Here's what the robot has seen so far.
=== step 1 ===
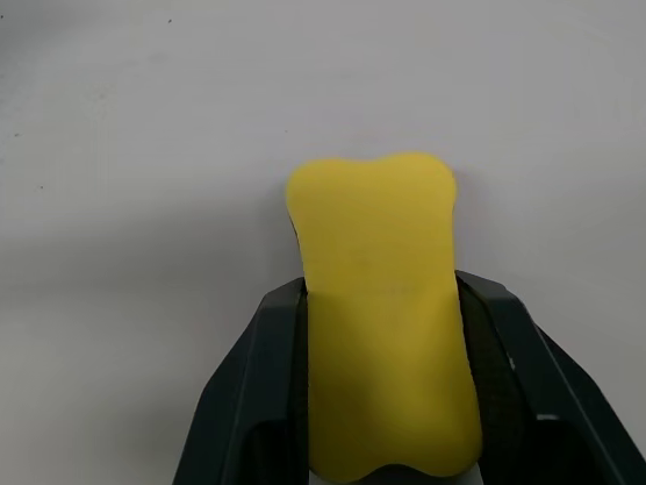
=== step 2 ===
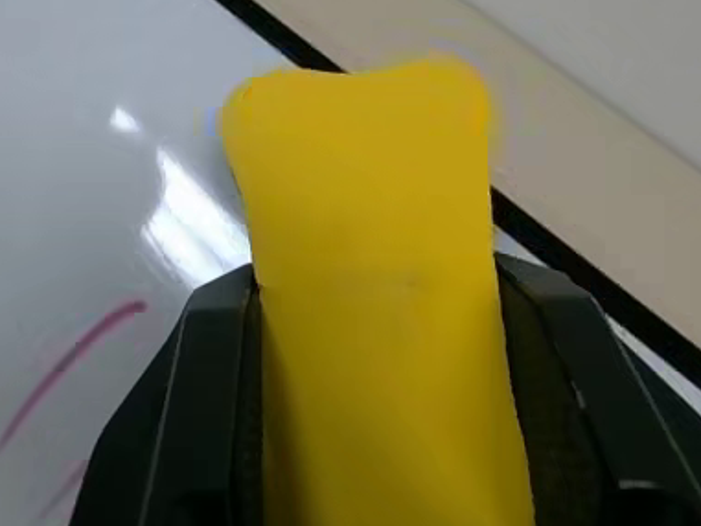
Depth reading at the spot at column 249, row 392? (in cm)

7.5

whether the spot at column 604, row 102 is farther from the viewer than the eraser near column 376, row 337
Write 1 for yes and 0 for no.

1

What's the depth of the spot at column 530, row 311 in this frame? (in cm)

8.1

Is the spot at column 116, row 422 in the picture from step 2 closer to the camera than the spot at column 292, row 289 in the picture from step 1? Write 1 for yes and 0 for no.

1

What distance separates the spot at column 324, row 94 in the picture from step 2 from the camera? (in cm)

9.5

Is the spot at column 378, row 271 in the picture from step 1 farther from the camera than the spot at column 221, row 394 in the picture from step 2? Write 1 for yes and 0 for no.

1

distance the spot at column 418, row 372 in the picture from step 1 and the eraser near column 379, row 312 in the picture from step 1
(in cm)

1.3

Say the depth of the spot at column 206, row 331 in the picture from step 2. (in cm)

7.6

